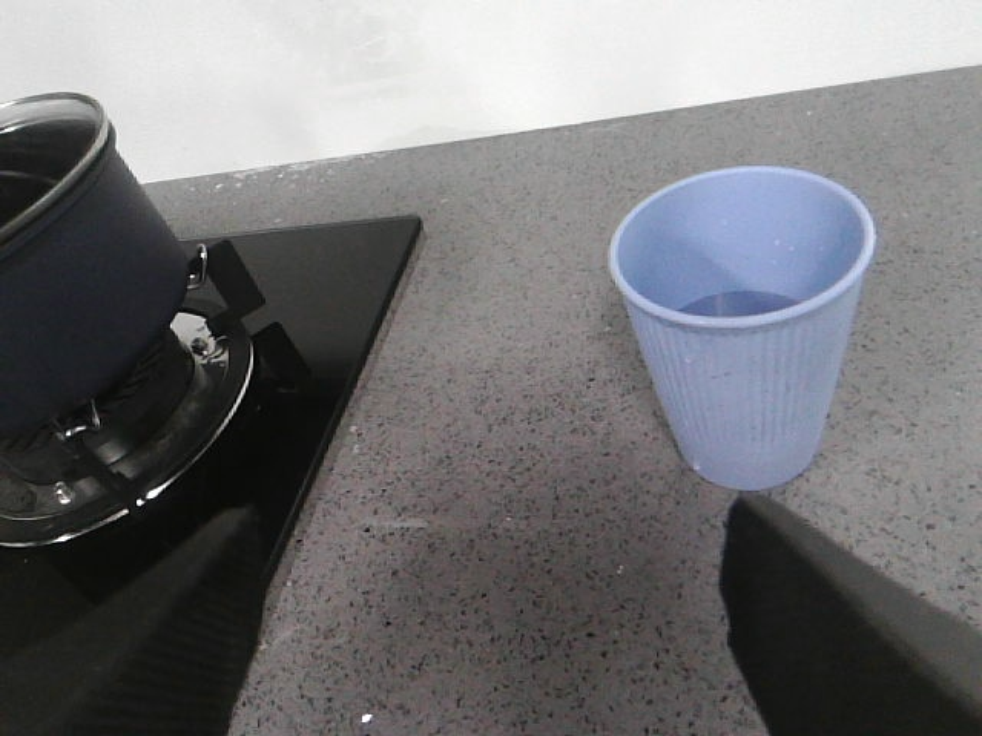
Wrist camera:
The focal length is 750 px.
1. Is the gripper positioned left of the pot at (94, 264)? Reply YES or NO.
NO
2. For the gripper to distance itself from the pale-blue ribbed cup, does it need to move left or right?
Left
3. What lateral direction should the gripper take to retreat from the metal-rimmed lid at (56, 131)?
Right
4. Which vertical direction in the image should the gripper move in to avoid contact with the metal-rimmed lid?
Down
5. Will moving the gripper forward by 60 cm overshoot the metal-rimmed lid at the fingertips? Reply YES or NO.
YES
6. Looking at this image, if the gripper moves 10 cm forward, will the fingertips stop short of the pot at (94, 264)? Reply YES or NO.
YES
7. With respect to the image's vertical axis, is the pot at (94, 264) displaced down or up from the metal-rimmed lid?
Down
